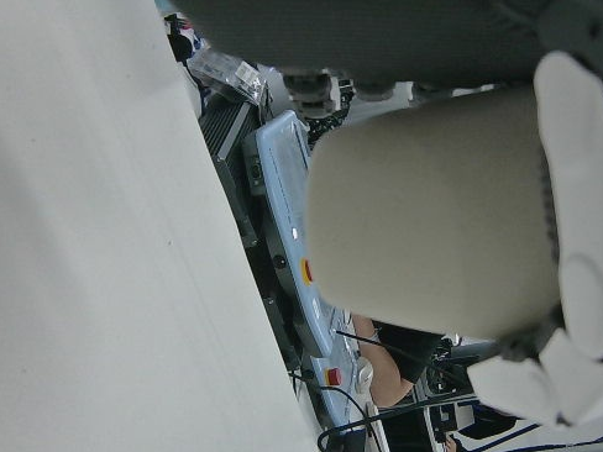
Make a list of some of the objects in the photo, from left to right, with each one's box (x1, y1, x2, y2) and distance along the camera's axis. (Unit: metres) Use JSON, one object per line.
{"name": "clear plastic bag", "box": [188, 48, 264, 106], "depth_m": 0.717}
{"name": "red emergency stop button", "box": [325, 368, 342, 385], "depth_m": 0.940}

